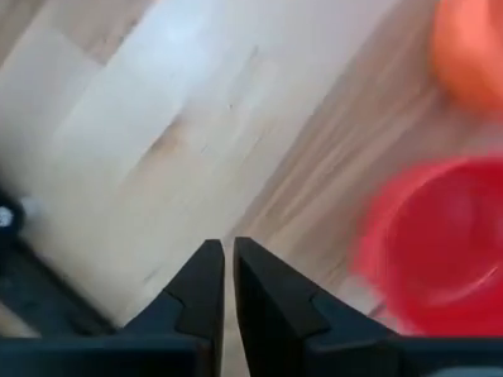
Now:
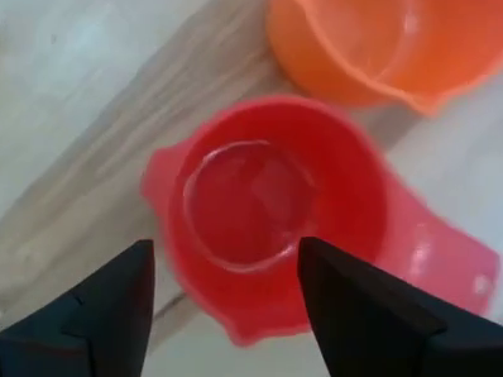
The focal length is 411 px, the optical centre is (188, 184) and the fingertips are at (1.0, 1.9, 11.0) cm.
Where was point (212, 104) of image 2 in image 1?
[381, 140]
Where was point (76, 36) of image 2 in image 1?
[250, 100]
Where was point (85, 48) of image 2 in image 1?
[259, 108]
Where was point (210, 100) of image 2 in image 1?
[378, 137]
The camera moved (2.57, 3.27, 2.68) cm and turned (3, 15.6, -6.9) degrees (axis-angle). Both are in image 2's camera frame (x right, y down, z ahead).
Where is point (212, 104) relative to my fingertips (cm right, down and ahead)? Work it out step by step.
In image 1: (381, 140)
Lens distortion: small
With the camera's turn undone = (381, 140) rotated by (-3, -15.6, 6.9) degrees = (259, 180)
Shift in y = 180 - 104 = 76 px
Pixels from centre = 180 - 184 = -4 px
Depth = (focal length × move down - pixels from centre × move ahead) / shift = (411 × 3.27 - (-4) × 2.68) / 76 = (1343.97 - (-10.72)) / 76 = 1354.69 / 76 = 17.8 cm
Right of the camera = (x - centre x) × depth / focal length = (212 - 188) × 17.8 / 411 = 1.0 cm
Down from the camera = (y - centre y) × depth / focal length = (104 - 184) × 17.8 / 411 = -3.5 cm
From the fingertips = (right, down, depth) - fingertips = (1.0, -3.5, 17.8) - (1.0, 1.9, 11.0) = (0.0, -5.4, 6.8) cm
Between the fingers? no
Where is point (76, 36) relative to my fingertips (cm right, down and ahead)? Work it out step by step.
In image 1: (250, 100)
Lens distortion: small
With the camera's turn undone = (250, 100) rotated by (-3, -15.6, 6.9) degrees = (146, 124)
Shift in y = 124 - 36 = 88 px
Pixels from centre = 124 - 184 = -60 px
Depth = (focal length × move down - pixels from centre × move ahead) / shift = (411 × 3.27 - (-60) × 2.68) / 88 = (1343.97 - (-160.8)) / 88 = 1504.77 / 88 = 17.1 cm
Right of the camera = (x - centre x) × depth / focal length = (76 - 188) × 17.1 / 411 = -4.7 cm
Down from the camera = (y - centre y) × depth / focal length = (36 - 184) × 17.1 / 411 = -6.2 cm
From the fingertips = (right, down, depth) - fingertips = (-4.7, -6.2, 17.1) - (1.0, 1.9, 11.0) = (-5.7, -8.1, 6.1) cm
Between the fingers? no
